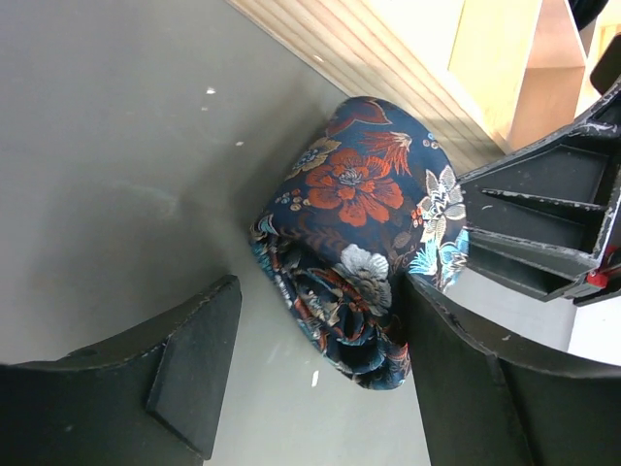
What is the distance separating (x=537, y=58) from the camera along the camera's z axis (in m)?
0.278

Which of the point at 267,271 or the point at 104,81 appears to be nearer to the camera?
the point at 104,81

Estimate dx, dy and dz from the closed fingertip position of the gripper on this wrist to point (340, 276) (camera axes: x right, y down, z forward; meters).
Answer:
(0.007, -0.005, -0.019)

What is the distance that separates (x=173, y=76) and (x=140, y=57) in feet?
0.037

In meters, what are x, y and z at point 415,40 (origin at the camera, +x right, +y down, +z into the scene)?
(0.035, -0.068, 0.133)

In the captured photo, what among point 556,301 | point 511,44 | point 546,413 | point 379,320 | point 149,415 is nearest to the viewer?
point 546,413

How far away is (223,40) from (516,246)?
14.2cm

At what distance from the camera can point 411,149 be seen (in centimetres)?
13.7

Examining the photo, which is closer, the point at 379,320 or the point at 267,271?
the point at 379,320

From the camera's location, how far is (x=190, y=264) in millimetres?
139

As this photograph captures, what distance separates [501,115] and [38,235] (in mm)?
211

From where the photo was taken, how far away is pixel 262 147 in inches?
6.06

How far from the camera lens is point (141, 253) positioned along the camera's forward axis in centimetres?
12.6

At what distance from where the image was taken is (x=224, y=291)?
127 millimetres

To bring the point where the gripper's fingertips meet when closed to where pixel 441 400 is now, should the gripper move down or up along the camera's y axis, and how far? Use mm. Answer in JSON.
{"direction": "down", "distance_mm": 24}

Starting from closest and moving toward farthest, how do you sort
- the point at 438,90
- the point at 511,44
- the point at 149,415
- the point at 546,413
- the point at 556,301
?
the point at 546,413
the point at 149,415
the point at 438,90
the point at 511,44
the point at 556,301

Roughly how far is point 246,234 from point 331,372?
95mm

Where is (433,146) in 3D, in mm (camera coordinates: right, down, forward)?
(44, -33, 142)

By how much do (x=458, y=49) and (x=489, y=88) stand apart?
38mm

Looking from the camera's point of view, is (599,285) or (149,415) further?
(599,285)

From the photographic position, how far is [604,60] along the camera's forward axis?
22.0 cm

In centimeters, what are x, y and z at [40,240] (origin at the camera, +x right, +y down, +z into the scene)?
(-7.8, 0.2, 10.7)

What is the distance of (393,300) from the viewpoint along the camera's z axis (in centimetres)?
12.8

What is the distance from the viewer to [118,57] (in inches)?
4.49

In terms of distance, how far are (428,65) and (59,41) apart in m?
0.119

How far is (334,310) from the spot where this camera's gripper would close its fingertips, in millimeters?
13

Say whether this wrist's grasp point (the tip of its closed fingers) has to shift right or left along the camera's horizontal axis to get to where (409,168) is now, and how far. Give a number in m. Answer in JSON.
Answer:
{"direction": "right", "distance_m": 0.032}
